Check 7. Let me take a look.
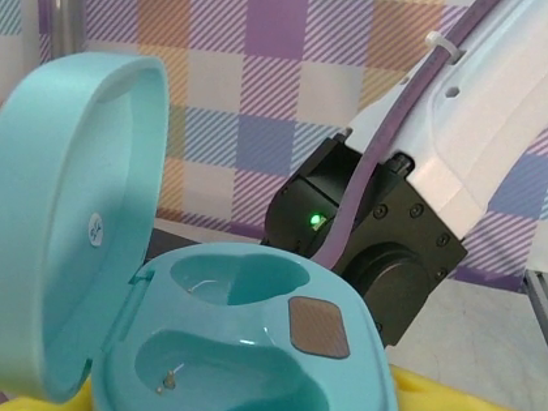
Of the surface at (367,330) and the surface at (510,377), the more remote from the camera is the surface at (510,377).
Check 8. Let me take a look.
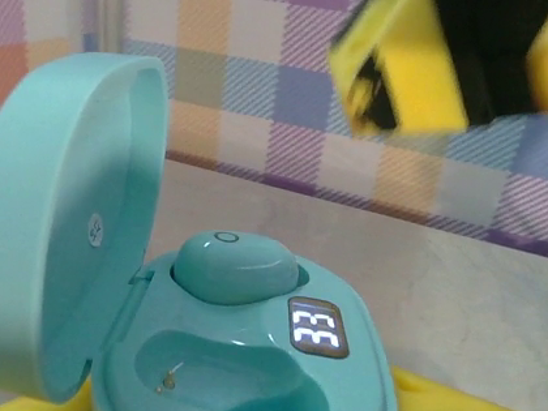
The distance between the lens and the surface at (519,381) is 45.3 cm.
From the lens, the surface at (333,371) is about 6.8 cm away.
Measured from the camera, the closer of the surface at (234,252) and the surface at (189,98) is the surface at (234,252).
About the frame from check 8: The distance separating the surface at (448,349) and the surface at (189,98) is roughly 56.4 cm.
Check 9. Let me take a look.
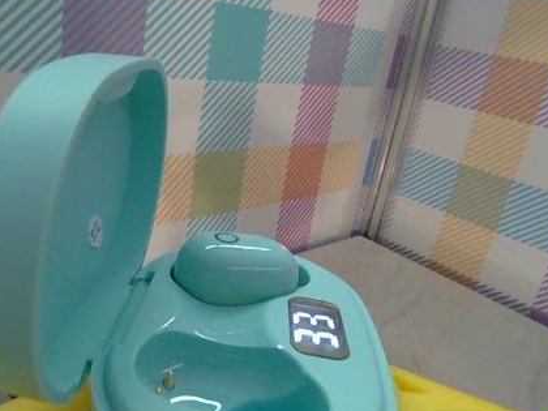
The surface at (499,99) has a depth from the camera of 81.4 cm.
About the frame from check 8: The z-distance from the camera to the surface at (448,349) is 47.9 cm.
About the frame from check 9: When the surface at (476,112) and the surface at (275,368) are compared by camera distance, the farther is the surface at (476,112).
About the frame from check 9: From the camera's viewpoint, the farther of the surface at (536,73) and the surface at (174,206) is the surface at (536,73).
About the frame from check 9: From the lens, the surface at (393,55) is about 86.2 cm away.
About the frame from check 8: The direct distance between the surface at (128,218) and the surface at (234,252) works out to 2.0 cm.
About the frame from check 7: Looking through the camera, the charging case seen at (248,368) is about 7.9 cm away.
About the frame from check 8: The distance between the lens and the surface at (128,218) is 8.9 cm.
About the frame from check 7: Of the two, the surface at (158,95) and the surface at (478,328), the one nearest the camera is the surface at (158,95).
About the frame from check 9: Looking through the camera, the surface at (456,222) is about 88.4 cm away.
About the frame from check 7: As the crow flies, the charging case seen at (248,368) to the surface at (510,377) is 50.7 cm.
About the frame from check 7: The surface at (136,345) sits 7.5 cm from the camera.
